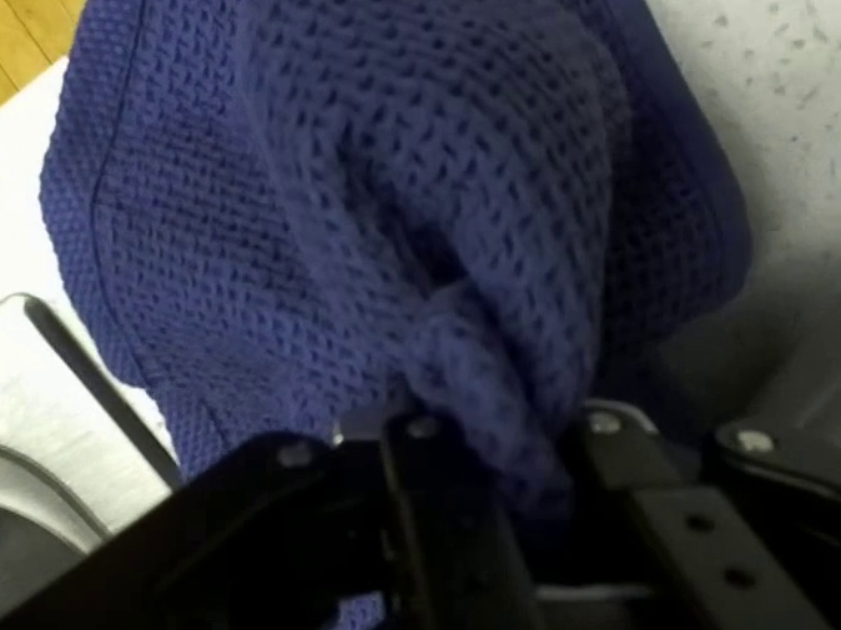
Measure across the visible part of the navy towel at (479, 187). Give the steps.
Real size ≈ 15.5 cm
Edge pixels: (43, 187), (735, 187)
Apparent size = 735 − 43 = 692 px
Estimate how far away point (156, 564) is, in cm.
10.0
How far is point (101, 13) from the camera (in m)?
0.213
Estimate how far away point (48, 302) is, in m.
0.264
